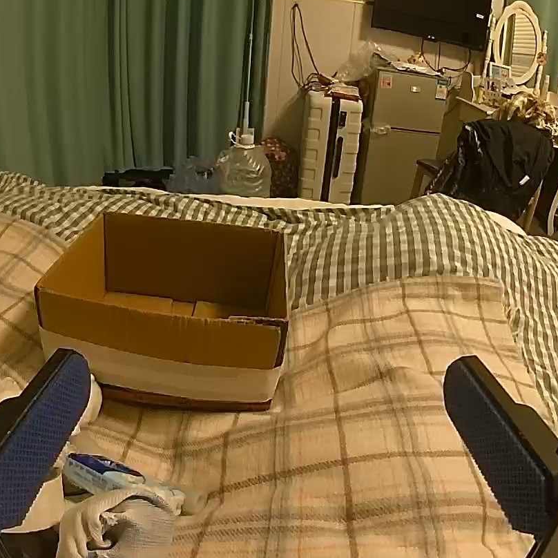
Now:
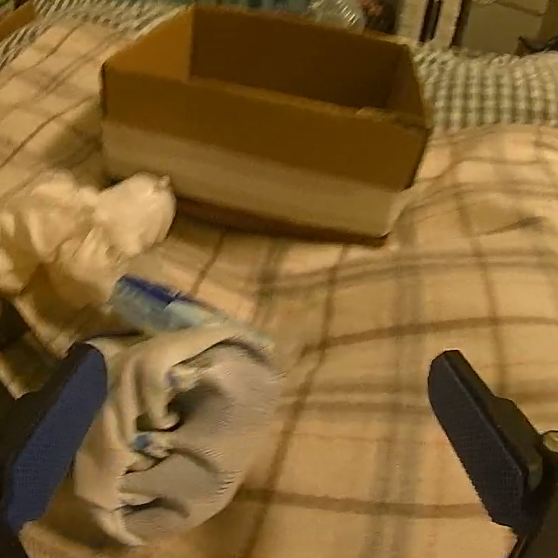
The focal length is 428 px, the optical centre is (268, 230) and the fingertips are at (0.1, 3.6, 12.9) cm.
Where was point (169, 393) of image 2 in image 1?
[103, 528]
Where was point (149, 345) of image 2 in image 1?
[89, 501]
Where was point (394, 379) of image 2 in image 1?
[268, 511]
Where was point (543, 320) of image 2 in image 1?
[387, 455]
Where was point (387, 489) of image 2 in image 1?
out of view
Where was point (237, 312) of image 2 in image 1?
[158, 472]
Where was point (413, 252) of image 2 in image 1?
[287, 414]
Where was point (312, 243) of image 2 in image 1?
[211, 413]
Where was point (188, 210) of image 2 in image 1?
[113, 395]
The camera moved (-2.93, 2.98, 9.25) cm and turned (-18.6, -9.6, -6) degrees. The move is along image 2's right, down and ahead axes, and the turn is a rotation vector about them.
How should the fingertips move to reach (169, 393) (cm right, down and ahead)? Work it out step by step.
Same point in image 1: (103, 528)
Lens distortion: too large to triangulate
Depth by eye: about 10.9 cm
Right of the camera: about -2.7 cm
Down from the camera: about 4.5 cm
From the fingertips = (right, down, depth) - fingertips = (-2.7, 4.5, 10.9) - (0.1, 3.6, 12.9) = (-2.8, 0.9, -2.0) cm
Between the fingers? maybe
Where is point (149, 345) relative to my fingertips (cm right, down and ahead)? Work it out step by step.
Same point in image 1: (89, 501)
Lens distortion: too large to triangulate
Depth by eye: about 11.6 cm
Right of the camera: about -3.4 cm
Down from the camera: about 3.3 cm
From the fingertips = (right, down, depth) - fingertips = (-3.4, 3.3, 11.6) - (0.1, 3.6, 12.9) = (-3.5, -0.3, -1.3) cm
Between the fingers? maybe
